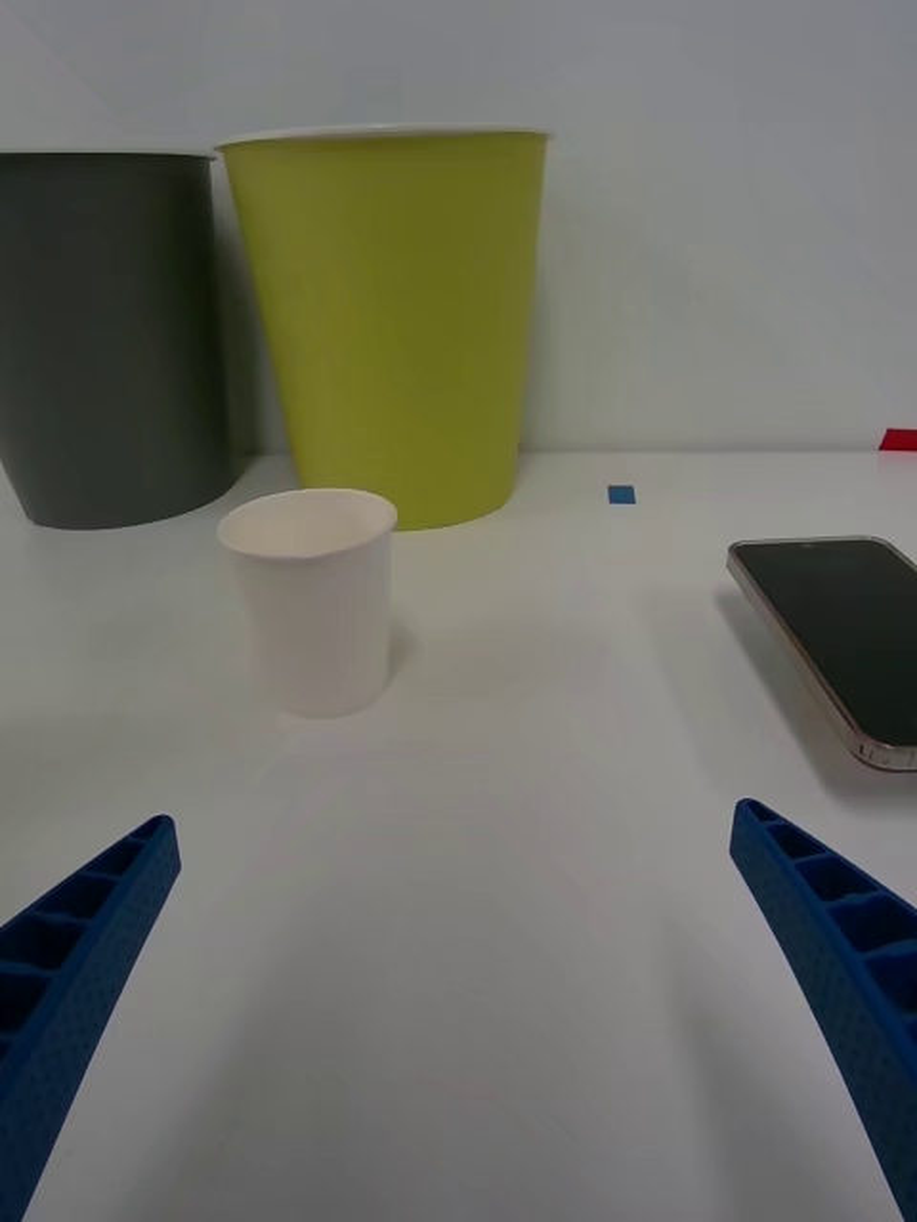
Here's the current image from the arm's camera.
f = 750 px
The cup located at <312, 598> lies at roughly 286 millimeters from the camera.
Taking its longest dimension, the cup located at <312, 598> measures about 100 millimeters.
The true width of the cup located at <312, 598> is 59 millimeters.
